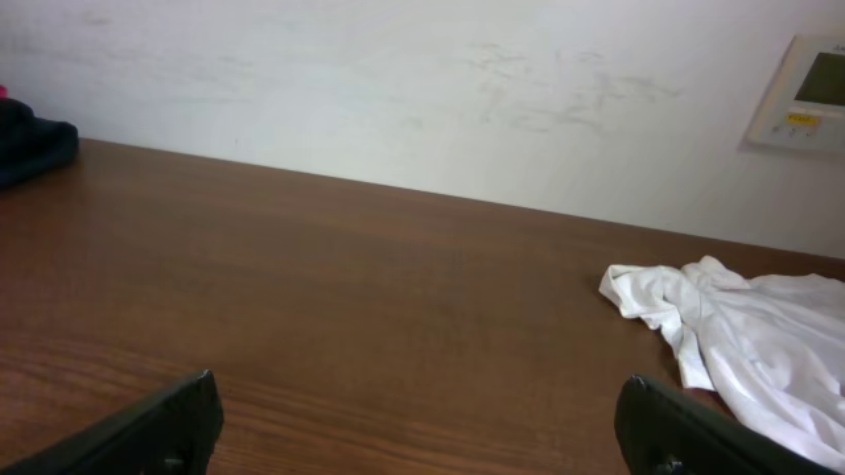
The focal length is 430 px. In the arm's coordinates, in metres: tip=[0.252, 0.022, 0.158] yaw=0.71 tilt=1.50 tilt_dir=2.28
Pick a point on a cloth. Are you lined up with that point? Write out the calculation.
Cloth: at (753, 331)
Where the gripper would land, going straight down: below the picture
Error right in the picture: about 0.327 m
Error up in the picture: about 0.239 m
Picture right, in the arm's axes = (cos(yaw), sin(yaw)) = (cos(0.71), sin(0.71)) = (0.758, 0.652)
Picture up, in the arm's axes = (-sin(yaw), cos(yaw)) = (-0.652, 0.758)
Move = error right * picture right + error up * picture up = 0.327 * (0.758, 0.652) + 0.239 * (-0.652, 0.758) = (0.092, 0.394) m
Target = tip + move = (0.252, 0.022) + (0.092, 0.394) = (0.344, 0.416) m
Distance to move = sqrt(0.092^2 + 0.394^2) = 0.405 m
Lined up (within 0.02 m)? 0.405 >= 0.02, so no
